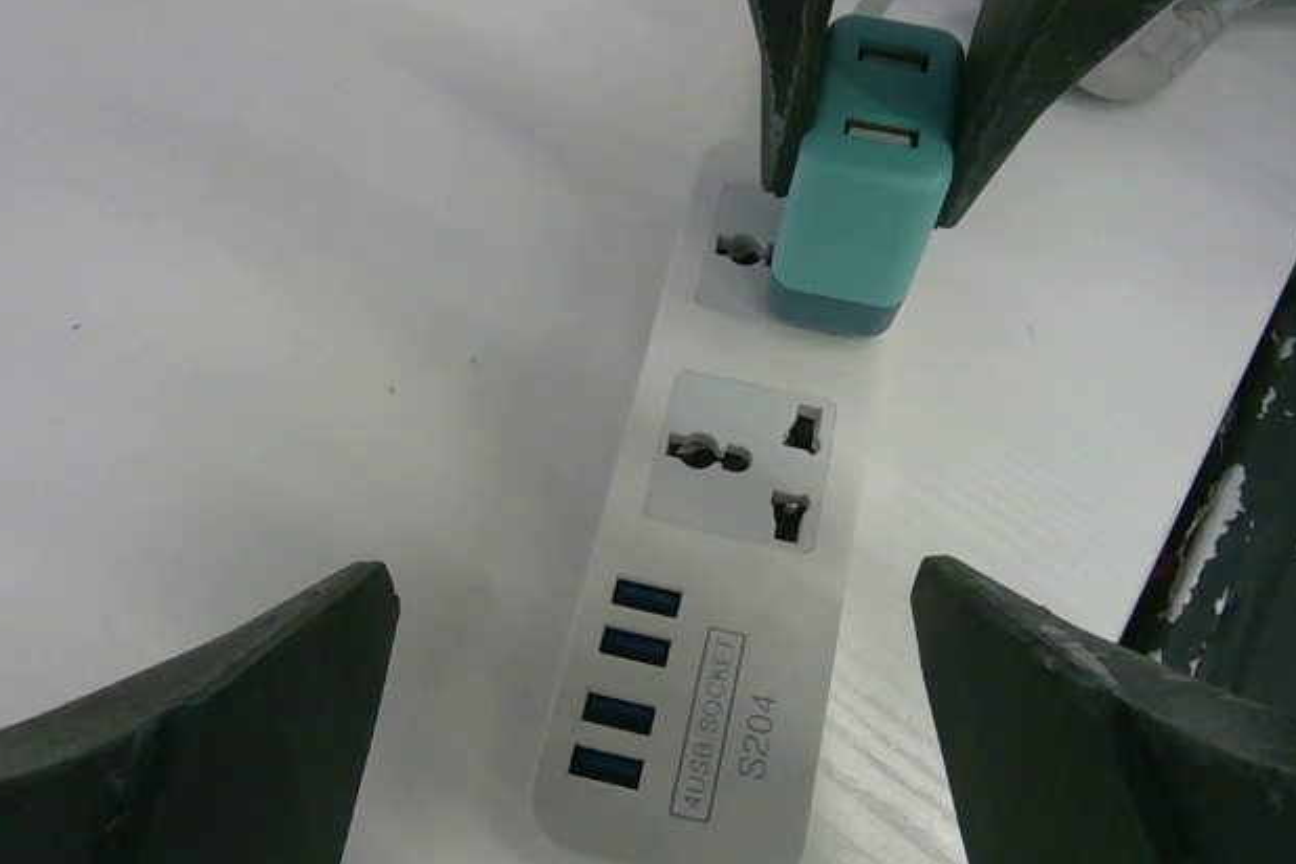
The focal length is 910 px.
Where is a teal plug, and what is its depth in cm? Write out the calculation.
Position in the image: (860, 193)
Edge pixels: (829, 329), (912, 25)
Size in pixels = √((912 − 829)² + (329 − 25)²) = 315 px
Actual size ≈ 5.7 cm
Depth = focal length × actual size ÷ size in pixels = 910 × 5.7 ÷ 315 = 16.5 cm
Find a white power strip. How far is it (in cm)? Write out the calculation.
Position in the image: (716, 655)
Edge pixels: (612, 486), (849, 546)
Size in pixels = √((849 − 612)² + (546 − 486)²) = 244 px
Actual size ≈ 4.8 cm
Depth = focal length × actual size ÷ size in pixels = 910 × 4.8 ÷ 244 = 17.9 cm
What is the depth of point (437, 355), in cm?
22.2
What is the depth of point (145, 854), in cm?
7.7
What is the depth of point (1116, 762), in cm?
8.4
